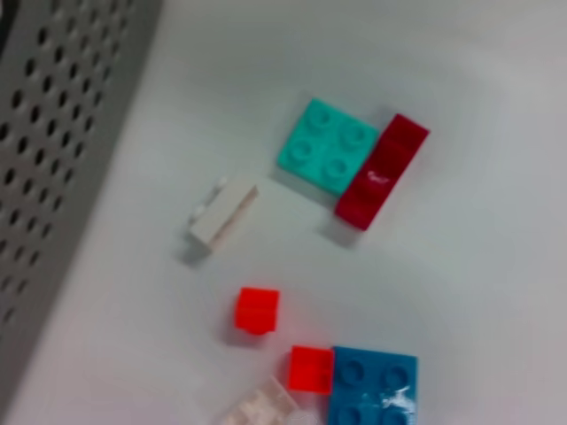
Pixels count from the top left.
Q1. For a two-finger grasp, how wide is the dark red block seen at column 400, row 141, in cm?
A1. 1.4 cm.

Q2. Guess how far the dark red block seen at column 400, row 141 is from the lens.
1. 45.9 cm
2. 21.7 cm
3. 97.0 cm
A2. 2

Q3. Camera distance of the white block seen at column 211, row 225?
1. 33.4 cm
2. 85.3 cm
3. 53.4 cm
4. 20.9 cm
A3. 4

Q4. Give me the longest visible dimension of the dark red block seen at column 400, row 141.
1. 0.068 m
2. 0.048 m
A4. 2

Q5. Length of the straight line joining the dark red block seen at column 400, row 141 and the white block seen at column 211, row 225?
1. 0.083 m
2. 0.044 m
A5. 1

